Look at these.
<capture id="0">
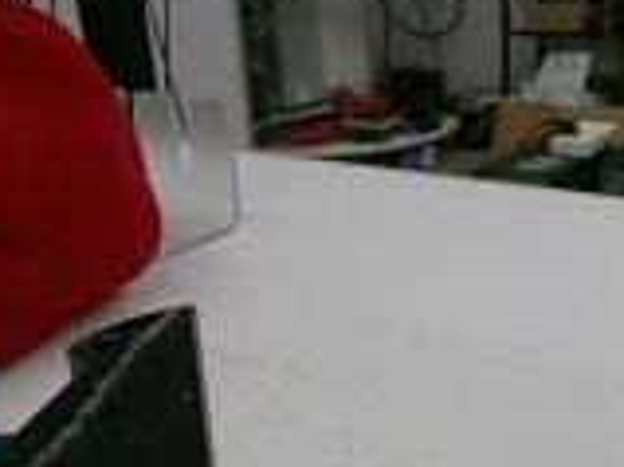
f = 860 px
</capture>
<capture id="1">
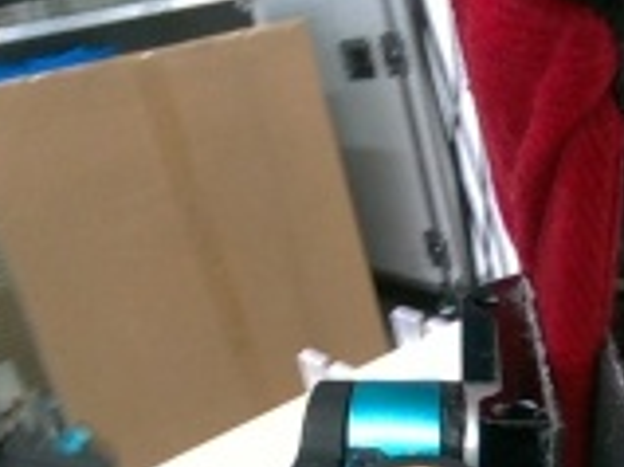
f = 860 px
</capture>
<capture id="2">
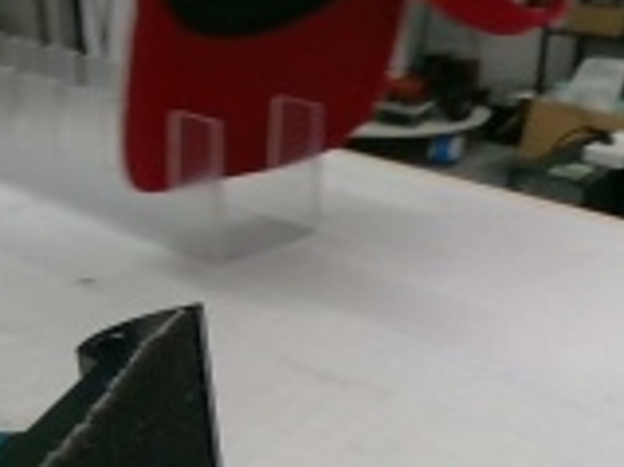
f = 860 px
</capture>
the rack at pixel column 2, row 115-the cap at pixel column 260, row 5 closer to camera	the cap
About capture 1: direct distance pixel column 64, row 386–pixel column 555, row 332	1881 mm
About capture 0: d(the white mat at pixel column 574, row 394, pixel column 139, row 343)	198 mm
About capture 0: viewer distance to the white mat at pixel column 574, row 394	258 mm
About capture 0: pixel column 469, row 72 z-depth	3536 mm
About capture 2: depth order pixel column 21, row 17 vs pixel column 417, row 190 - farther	pixel column 21, row 17
